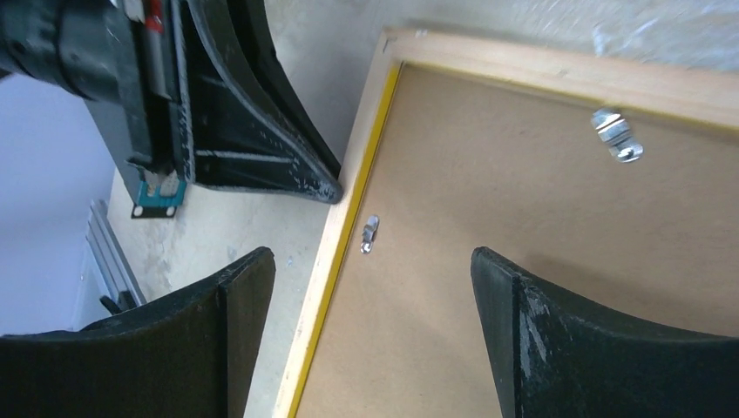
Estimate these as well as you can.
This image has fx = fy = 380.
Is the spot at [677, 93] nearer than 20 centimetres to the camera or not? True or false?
True.
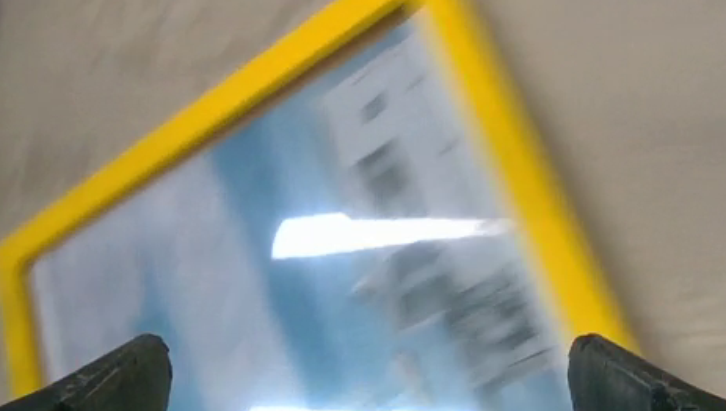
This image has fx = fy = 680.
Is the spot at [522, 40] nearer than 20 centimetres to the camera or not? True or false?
False.
